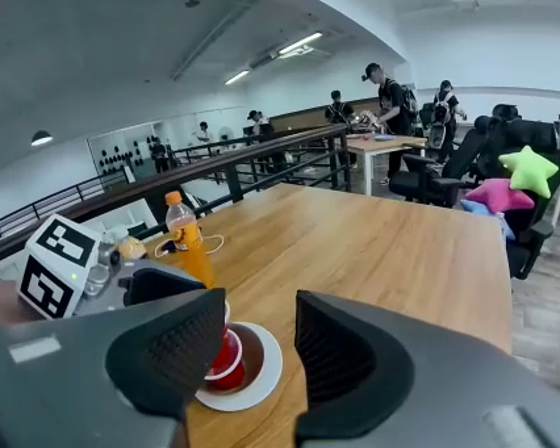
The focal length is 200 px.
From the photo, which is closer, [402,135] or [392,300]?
[392,300]

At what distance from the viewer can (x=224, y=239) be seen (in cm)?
66.5

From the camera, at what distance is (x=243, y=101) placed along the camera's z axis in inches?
229.06

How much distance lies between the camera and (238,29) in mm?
3115

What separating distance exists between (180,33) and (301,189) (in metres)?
4.736

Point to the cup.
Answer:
(222, 361)

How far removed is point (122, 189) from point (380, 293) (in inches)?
37.49

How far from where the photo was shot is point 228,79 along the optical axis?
5324 mm

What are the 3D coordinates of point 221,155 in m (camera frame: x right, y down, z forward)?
(-0.307, -0.360, 0.979)

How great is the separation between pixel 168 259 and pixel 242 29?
16.778 feet

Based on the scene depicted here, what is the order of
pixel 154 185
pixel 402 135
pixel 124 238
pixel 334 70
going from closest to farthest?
1. pixel 124 238
2. pixel 154 185
3. pixel 402 135
4. pixel 334 70

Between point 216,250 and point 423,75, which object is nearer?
point 216,250

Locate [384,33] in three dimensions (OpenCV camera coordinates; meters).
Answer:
(1.808, -2.983, 2.201)

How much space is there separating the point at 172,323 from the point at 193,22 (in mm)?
4975

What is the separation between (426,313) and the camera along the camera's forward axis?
0.321 m

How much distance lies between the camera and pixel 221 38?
3.345m

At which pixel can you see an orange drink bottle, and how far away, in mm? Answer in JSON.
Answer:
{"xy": [183, 238], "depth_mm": 382}

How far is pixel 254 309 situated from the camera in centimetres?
40.1

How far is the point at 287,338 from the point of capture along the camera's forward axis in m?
0.335
